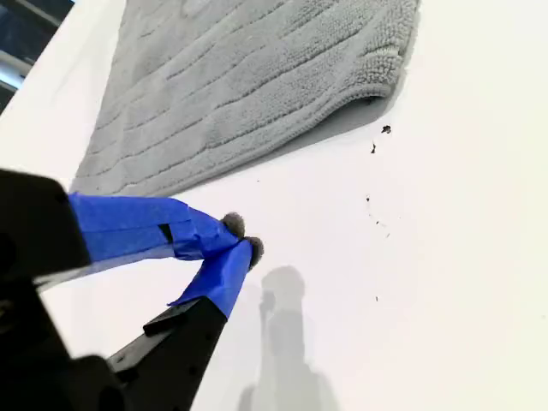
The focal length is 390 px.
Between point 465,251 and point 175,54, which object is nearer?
point 465,251

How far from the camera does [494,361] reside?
99 mm

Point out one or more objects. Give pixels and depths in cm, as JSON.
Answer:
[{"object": "towel", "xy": [249, 77], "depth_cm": 21.8}]

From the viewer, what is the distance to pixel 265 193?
0.18 meters

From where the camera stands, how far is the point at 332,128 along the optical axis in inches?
6.42

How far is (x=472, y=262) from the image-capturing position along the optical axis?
0.11m

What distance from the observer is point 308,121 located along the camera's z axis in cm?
16.5

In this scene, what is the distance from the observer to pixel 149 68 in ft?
1.06

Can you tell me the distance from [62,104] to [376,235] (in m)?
0.48

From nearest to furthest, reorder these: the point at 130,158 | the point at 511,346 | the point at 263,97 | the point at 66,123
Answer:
1. the point at 511,346
2. the point at 263,97
3. the point at 130,158
4. the point at 66,123

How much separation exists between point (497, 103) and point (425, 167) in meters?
0.03

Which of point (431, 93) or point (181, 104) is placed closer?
point (431, 93)

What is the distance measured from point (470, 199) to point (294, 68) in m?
0.11

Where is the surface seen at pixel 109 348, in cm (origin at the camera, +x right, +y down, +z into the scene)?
(-9.5, 8.1, 21.9)

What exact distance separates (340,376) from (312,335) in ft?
0.06

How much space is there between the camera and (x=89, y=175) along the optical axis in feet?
1.10

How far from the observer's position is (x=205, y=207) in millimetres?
206

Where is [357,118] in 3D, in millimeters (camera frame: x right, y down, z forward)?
(32, -35, 156)
